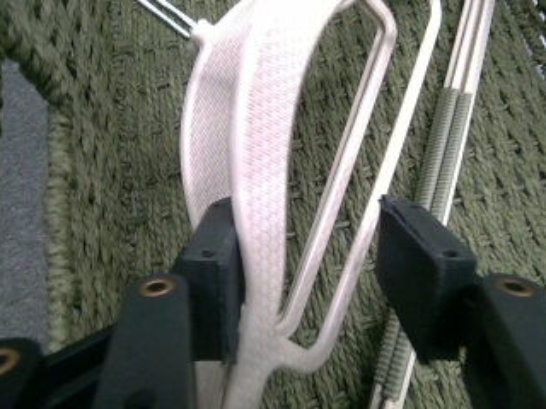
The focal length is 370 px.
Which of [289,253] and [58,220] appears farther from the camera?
[289,253]

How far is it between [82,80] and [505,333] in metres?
0.156

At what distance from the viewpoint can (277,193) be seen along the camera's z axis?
0.081m

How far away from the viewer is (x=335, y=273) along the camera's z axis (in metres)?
0.178

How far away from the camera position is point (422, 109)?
0.686 feet

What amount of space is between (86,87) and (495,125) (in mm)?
210

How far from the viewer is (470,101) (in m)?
0.203

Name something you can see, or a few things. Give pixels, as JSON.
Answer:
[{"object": "hanger", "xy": [263, 171]}]

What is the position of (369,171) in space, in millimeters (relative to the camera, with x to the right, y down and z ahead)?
(51, -17, 195)

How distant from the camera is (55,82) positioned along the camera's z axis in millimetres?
116

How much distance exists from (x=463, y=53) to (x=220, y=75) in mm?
178

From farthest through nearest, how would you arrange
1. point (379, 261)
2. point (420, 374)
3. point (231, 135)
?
point (420, 374), point (379, 261), point (231, 135)

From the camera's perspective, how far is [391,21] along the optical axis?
17.1 centimetres

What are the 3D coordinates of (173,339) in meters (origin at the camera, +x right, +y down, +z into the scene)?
(-0.015, 0.020, 0.055)

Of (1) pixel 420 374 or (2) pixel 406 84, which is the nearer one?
(1) pixel 420 374

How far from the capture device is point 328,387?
6.33 inches

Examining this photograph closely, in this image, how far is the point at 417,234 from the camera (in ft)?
0.270

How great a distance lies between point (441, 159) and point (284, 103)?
14.3 cm
